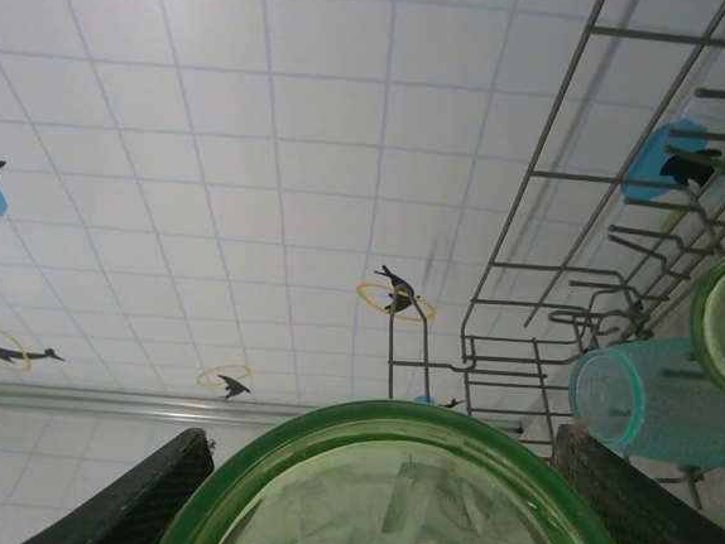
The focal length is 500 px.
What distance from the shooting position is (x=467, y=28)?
1.159 feet

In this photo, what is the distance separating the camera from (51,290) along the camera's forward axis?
636 mm

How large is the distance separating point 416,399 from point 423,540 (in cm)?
74.7

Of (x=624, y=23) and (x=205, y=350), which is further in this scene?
(x=205, y=350)

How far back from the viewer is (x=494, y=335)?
654mm

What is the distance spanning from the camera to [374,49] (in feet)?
1.217

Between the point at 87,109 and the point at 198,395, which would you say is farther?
the point at 198,395

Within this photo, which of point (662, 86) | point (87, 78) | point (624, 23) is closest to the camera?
point (624, 23)

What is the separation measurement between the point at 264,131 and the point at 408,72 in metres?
0.136

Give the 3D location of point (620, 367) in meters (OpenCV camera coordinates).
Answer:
(0.137, 0.051, 0.258)

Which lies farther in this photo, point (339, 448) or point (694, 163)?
point (694, 163)

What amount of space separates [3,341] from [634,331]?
2.748 feet

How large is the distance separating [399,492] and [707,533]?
45 millimetres

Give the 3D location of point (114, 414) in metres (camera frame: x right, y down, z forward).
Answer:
(-0.422, 0.243, 0.839)

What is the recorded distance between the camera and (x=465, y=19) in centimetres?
34.8

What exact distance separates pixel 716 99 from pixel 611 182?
0.098 metres

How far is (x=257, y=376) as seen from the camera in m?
0.781

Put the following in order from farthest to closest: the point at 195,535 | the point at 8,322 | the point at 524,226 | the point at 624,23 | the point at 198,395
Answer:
1. the point at 198,395
2. the point at 8,322
3. the point at 524,226
4. the point at 624,23
5. the point at 195,535

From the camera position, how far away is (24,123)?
0.443 metres

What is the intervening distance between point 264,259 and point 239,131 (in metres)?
0.168

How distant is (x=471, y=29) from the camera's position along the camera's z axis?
35.3cm

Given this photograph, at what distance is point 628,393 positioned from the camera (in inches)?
9.92

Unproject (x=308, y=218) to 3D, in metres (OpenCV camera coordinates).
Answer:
(-0.055, -0.055, 0.512)
